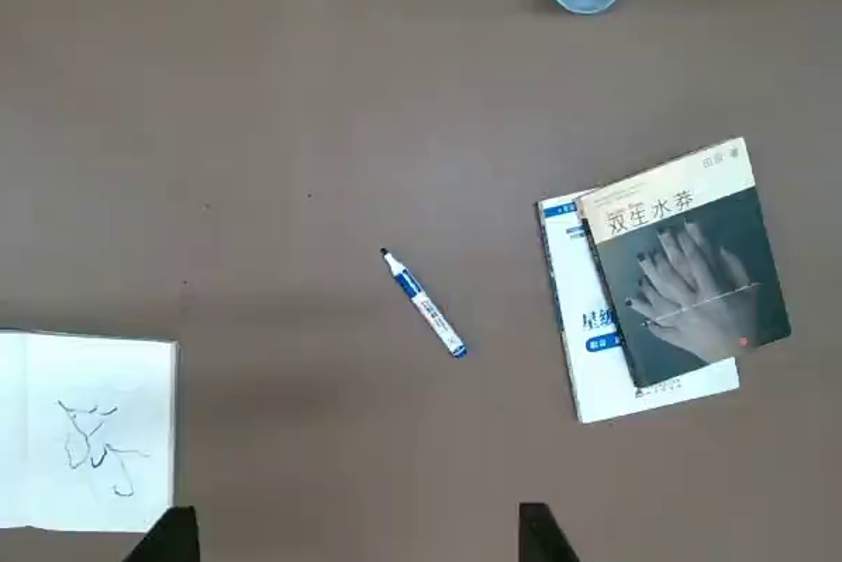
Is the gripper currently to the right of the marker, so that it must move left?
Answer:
no
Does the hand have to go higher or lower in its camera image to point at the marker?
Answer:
up
